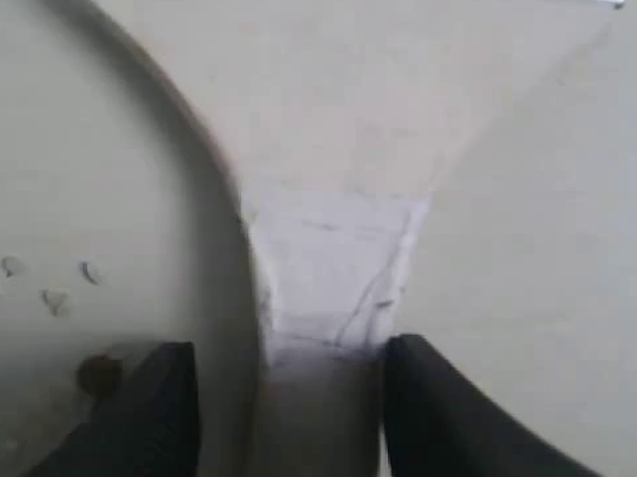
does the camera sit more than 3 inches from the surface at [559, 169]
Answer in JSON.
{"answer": true}
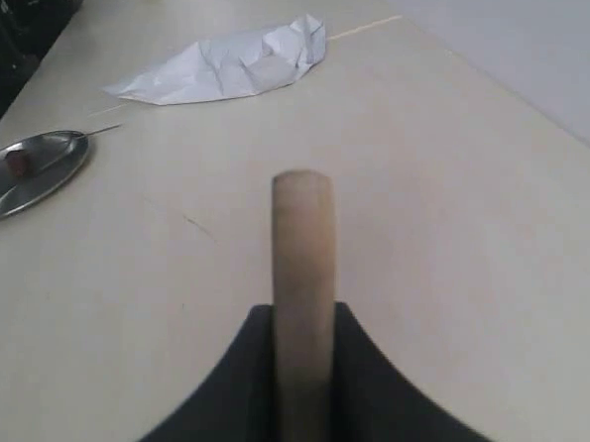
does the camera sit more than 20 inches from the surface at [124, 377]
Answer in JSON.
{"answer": false}
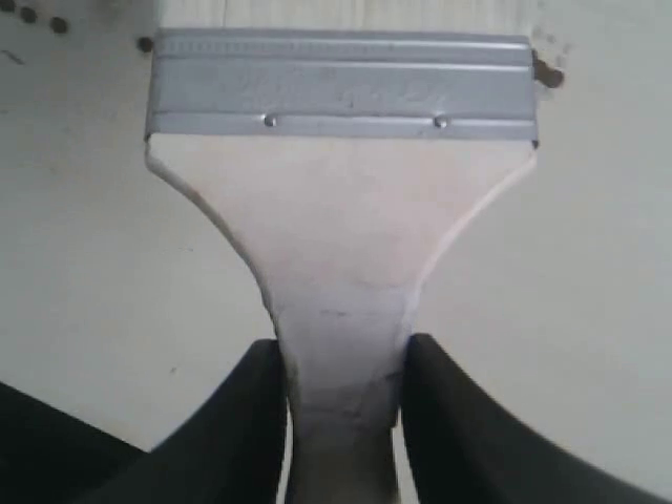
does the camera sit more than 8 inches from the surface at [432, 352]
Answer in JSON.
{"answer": false}
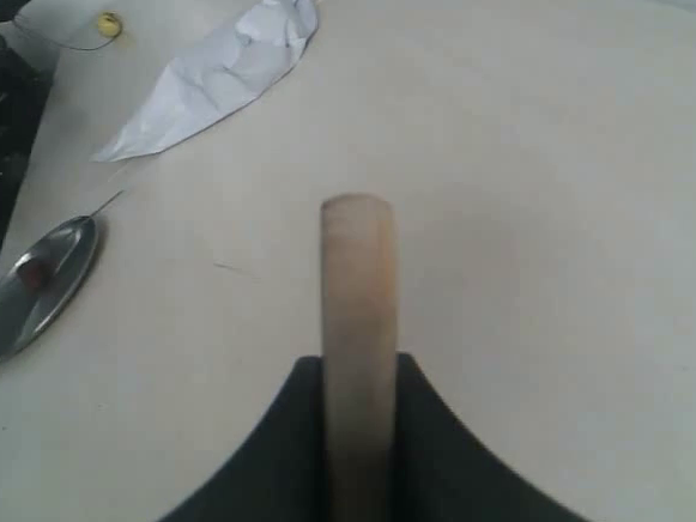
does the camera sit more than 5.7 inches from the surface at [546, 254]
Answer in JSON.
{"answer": true}
